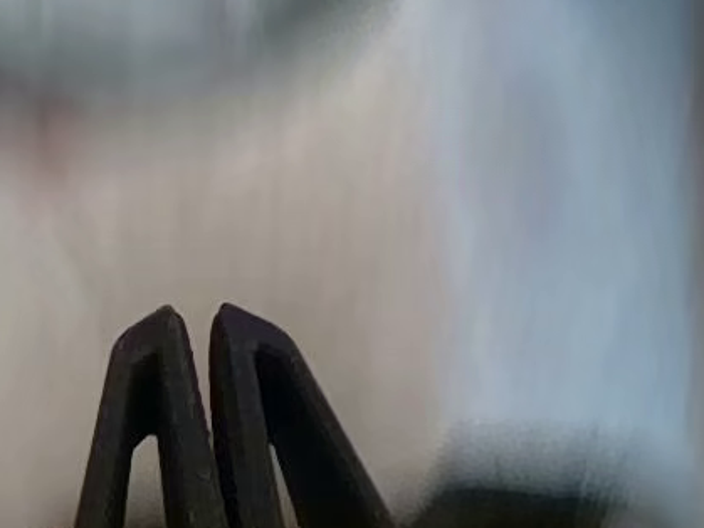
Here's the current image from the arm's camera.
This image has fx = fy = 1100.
The depth of the spot at pixel (x=436, y=259) is 79 cm.
The spot at pixel (x=454, y=105) has a depth from the camera of 82 cm.
In this image, the spot at pixel (x=672, y=132) is behind the spot at pixel (x=442, y=140) by roughly 29 cm.
